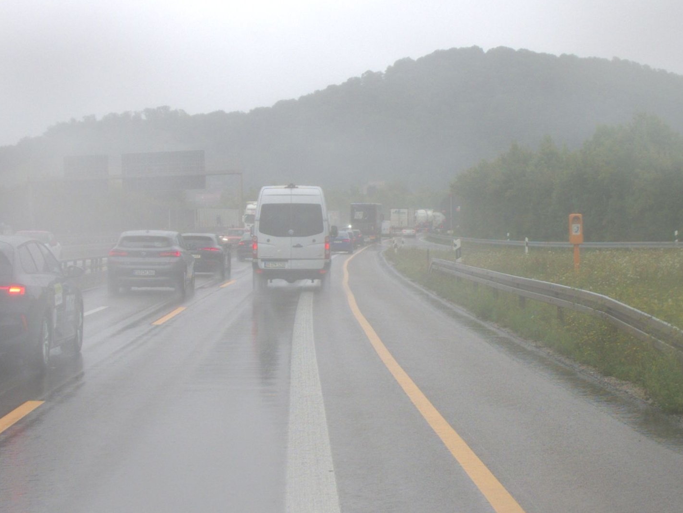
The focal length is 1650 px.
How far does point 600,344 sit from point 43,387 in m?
6.68

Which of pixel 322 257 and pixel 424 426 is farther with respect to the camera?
pixel 322 257

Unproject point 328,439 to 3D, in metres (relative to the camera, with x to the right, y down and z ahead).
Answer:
(-0.10, 1.30, 11.82)

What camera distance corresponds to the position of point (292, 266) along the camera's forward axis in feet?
132

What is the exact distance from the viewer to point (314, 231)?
4022 cm

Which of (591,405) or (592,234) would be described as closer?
(591,405)

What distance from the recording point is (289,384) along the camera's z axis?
4010 centimetres

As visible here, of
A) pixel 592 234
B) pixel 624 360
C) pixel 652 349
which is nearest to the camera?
pixel 652 349

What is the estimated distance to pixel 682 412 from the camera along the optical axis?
556 inches

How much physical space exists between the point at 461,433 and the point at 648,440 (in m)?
1.40

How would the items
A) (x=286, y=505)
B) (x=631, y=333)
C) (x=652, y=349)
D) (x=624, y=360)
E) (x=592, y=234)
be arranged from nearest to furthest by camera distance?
(x=286, y=505) → (x=652, y=349) → (x=624, y=360) → (x=631, y=333) → (x=592, y=234)

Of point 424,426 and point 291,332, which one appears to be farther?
point 291,332

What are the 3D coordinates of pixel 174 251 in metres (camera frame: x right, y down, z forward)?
(-3.79, -0.11, 37.51)

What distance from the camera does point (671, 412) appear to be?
14.3 meters

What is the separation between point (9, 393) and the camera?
52.7 feet

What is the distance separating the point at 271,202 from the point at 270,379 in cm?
426

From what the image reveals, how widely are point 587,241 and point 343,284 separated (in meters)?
9.09

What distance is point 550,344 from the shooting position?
2261 centimetres

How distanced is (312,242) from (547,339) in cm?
1671

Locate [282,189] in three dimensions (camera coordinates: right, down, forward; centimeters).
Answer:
(-143, -162, 4032)

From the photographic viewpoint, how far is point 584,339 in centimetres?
2108

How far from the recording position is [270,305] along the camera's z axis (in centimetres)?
4025

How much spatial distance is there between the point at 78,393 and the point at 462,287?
23.2 meters
